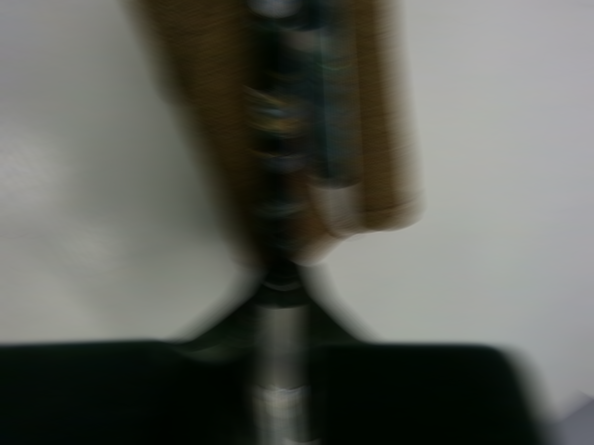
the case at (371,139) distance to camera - 14 cm
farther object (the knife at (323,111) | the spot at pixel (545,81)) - the spot at pixel (545,81)
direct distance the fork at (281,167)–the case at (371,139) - 4 cm
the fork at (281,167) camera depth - 12 cm
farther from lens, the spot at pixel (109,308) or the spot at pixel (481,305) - the spot at pixel (481,305)
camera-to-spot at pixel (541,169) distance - 23 cm
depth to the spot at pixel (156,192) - 14 cm
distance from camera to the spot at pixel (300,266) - 14 cm
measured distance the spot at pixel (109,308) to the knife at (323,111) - 12 cm
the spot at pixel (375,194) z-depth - 15 cm
